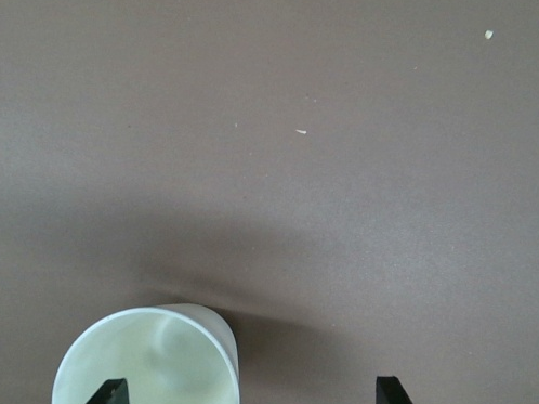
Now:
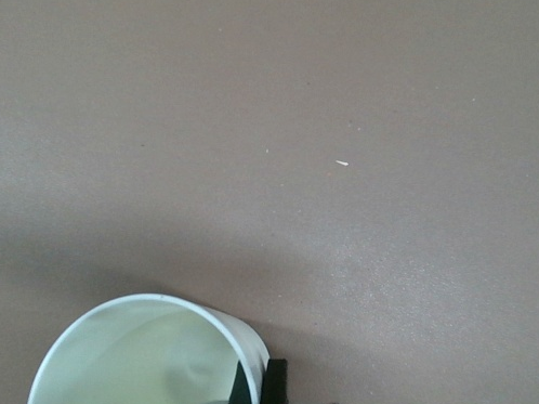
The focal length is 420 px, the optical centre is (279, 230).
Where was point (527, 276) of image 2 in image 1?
[465, 221]
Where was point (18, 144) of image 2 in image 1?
[24, 132]
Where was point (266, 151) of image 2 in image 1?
[235, 125]
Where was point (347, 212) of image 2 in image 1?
[308, 174]
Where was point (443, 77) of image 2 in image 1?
[388, 49]
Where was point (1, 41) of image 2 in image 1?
[0, 42]
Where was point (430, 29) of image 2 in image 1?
[375, 6]
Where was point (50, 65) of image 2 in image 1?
[44, 61]
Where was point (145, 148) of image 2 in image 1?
[132, 129]
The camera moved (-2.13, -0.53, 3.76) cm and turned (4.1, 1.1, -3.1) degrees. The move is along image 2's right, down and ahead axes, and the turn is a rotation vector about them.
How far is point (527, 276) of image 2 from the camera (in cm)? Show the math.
Match in image 1: (465, 221)
Lens distortion: small
Corrected for the turn = (465, 221) rotated by (-4.1, -1.1, 3.1) degrees = (455, 261)
Disparity in x = 455 - 527 = -72 px
Pixels from centre = 455 - 279 = 176 px
Depth = (focal length × move right - pixels from centre × move ahead) / disparity = (420 × (-2.13) - 176 × 3.76) / (-72) = (-894.6 - 661.76) / (-72) = -1556.36 / (-72) = 21.6 cm
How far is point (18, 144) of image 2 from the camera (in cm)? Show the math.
Match in image 1: (24, 132)
Lens distortion: small
Corrected for the turn = (24, 132) rotated by (-4.1, -1.1, 3.1) degrees = (22, 149)
Disparity in y = 149 - 144 = 5 px, too small to triangulate
Depth ≈ 21.5 cm
